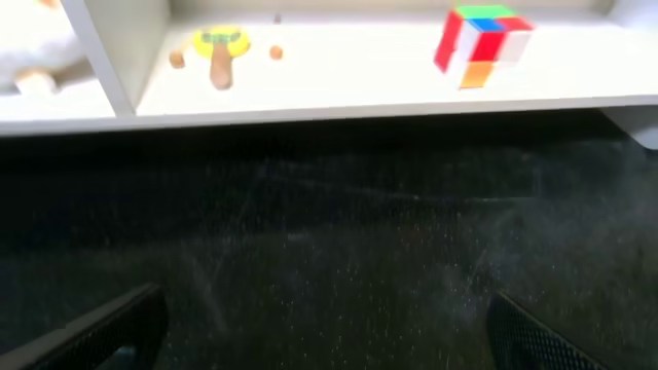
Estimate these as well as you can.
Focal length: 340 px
[request] What's the camera depth reading for the spot at pixel x=625, y=63 (inches)? Roughly is fine. Reply in plain English.
[reply] It's about 14 inches away.
[request] Which is more close to camera, the spot at pixel x=634, y=44 or the spot at pixel x=541, y=104? Reply in plain English.
[reply] The spot at pixel x=541, y=104, I think.
[request] For this image, determine the depth of the spot at pixel x=539, y=230. (Unit: inches) Roughly is fine. Reply in plain English.
[reply] The depth is 12 inches.
